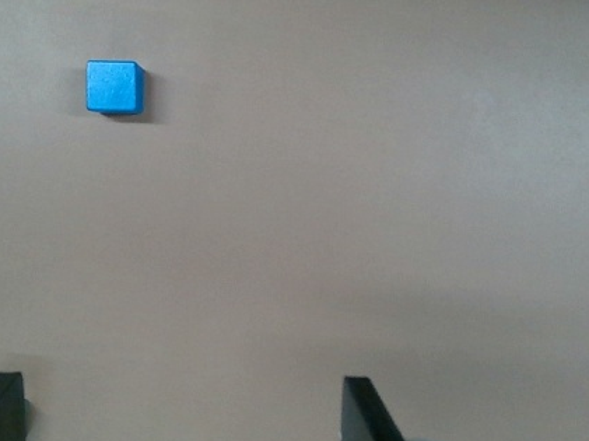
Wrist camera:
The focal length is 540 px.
How far forward of the tool tip is the blue block, along the tool axis?
Options: 55.6 inches | 29.1 inches | 15.3 inches
Answer: 15.3 inches
how far to strafe and how far to raise or lower to aim at the blue block
Options: right 3.7 inches, up 5.0 inches | left 3.7 inches, down 5.0 inches | left 3.7 inches, up 5.0 inches | right 3.7 inches, down 5.0 inches
Answer: left 3.7 inches, up 5.0 inches
